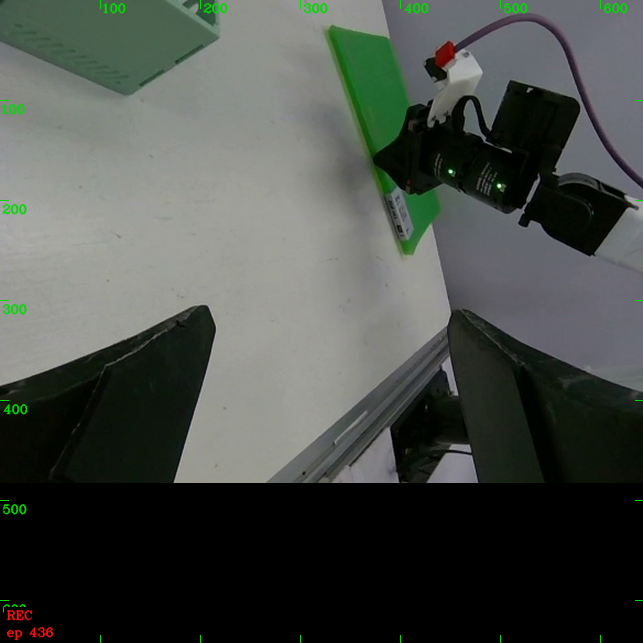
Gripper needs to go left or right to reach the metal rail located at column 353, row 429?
Right.
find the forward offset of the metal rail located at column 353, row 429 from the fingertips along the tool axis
2.9in.
